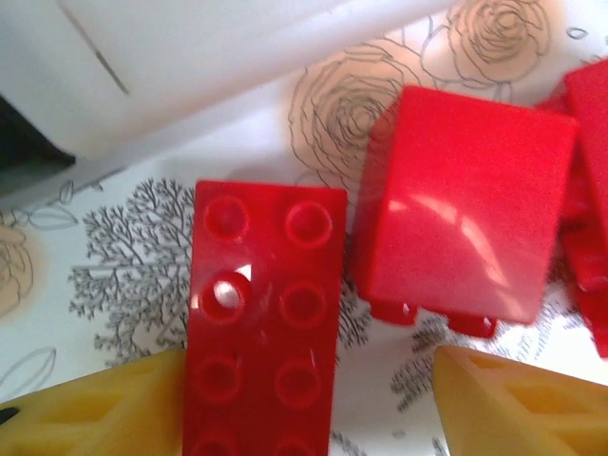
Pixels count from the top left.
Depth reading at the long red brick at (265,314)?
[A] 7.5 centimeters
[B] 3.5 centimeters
A
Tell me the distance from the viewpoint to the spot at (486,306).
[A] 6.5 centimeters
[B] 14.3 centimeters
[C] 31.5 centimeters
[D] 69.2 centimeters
A
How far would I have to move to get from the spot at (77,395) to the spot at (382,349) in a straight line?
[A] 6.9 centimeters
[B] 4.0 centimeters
A
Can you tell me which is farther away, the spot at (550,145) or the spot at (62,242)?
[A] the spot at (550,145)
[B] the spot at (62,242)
B
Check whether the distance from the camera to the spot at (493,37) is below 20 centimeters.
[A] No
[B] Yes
B
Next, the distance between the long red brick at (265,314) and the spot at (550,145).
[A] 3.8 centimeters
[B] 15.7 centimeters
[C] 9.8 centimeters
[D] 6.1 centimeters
D
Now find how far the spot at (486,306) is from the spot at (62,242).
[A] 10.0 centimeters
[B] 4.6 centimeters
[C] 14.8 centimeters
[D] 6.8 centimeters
A
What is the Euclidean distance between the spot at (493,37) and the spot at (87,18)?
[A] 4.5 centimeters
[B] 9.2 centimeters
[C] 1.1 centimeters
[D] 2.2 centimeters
B
